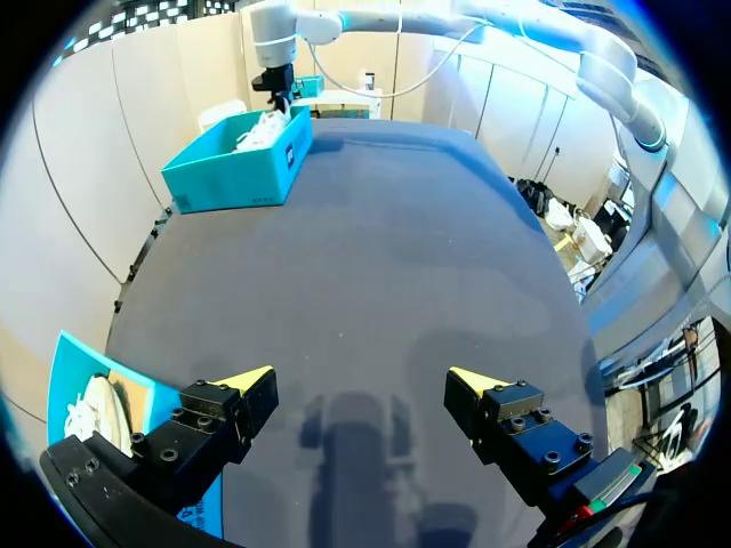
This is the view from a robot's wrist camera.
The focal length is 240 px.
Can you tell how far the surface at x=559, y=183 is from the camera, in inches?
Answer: Estimated at 72.0 in.
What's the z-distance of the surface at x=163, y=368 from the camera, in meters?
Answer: About 0.264 m from the camera.
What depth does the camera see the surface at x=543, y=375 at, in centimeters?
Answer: About 28.1 cm.
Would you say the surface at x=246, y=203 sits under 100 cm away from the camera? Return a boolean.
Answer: True
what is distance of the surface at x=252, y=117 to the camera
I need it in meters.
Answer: That's 0.598 m.
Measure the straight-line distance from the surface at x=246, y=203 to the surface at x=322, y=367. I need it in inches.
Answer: About 15.5 in apart.
